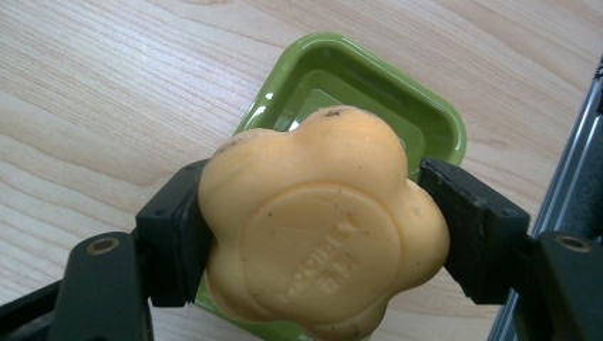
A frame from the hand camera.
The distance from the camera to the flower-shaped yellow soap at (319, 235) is 6.5 centimeters.
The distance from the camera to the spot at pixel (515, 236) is 6.8 centimeters.
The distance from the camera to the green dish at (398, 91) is 14.1 centimeters.
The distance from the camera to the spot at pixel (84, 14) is 15.6 centimeters.
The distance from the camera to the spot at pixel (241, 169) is 6.5 centimeters.
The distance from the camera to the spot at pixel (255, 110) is 12.7 centimeters.
